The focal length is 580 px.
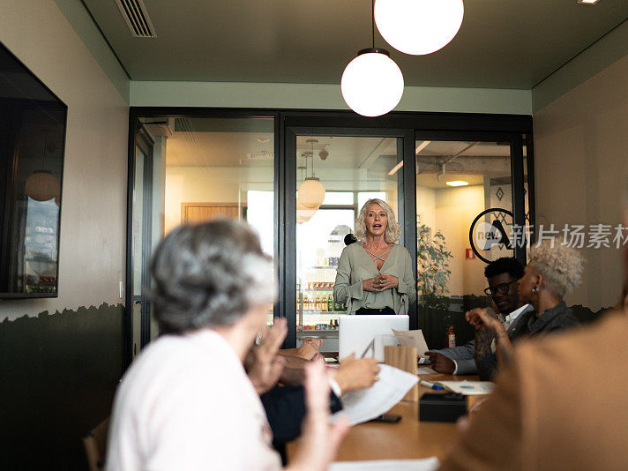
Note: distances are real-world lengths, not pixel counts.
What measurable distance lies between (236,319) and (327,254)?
148 inches

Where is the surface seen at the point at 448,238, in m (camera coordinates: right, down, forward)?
(1.16, 0.03, 4.96)

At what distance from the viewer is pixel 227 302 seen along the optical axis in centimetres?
107

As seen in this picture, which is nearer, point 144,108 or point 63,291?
point 63,291

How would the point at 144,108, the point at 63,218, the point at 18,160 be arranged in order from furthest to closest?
the point at 144,108
the point at 63,218
the point at 18,160

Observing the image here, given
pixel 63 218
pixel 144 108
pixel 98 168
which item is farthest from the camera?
pixel 144 108

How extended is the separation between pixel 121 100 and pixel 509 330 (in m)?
3.34

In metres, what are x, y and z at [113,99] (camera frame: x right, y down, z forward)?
(-1.47, -1.00, 4.22)

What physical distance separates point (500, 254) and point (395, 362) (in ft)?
10.2

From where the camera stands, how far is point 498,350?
2313 millimetres

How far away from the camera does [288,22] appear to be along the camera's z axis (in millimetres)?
3765

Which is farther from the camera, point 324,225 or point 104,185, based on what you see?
point 324,225

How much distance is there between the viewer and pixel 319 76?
4.70m

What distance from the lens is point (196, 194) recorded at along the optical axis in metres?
5.02

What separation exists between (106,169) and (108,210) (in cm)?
30

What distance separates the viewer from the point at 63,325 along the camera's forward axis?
307 cm

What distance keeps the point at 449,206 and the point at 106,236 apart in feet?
9.15

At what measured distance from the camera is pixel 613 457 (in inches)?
24.0

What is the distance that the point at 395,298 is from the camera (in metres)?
4.05

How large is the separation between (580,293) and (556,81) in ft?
5.59

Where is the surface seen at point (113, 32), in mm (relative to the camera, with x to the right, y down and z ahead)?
(-1360, -1378, 3919)

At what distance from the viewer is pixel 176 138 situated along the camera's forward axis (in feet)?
16.2

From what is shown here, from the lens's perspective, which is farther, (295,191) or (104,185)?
(295,191)
